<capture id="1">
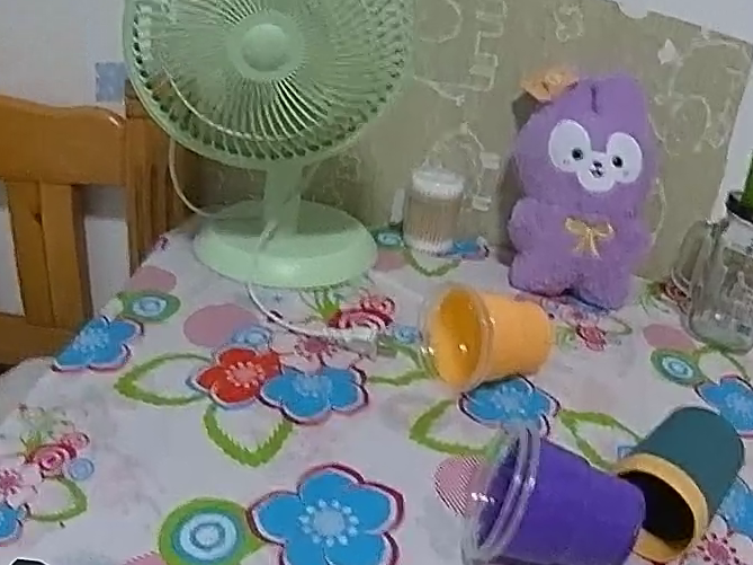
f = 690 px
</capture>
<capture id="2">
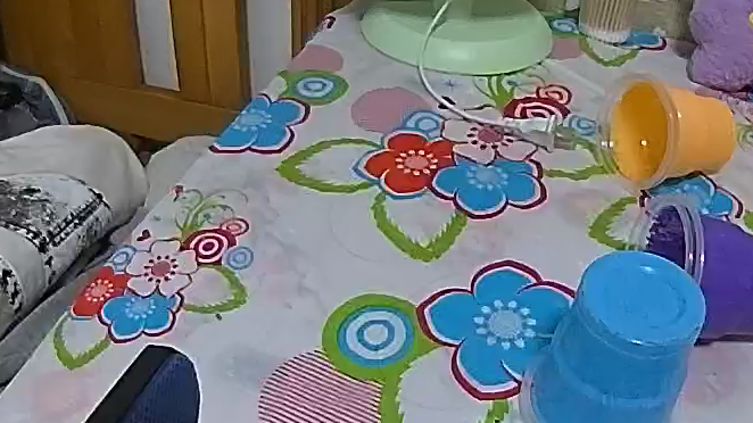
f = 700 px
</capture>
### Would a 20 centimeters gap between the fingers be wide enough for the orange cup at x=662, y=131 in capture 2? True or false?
True.

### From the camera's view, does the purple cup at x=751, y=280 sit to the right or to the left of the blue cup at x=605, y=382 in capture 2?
Right.

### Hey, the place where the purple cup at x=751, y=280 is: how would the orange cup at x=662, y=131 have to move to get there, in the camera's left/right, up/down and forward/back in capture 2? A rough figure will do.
Right by 1 centimeter, down by 8 centimeters and back by 13 centimeters.

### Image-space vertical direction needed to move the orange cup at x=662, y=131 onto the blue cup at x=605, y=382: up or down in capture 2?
Down.

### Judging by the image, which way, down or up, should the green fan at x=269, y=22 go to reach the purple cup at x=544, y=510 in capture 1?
Down.

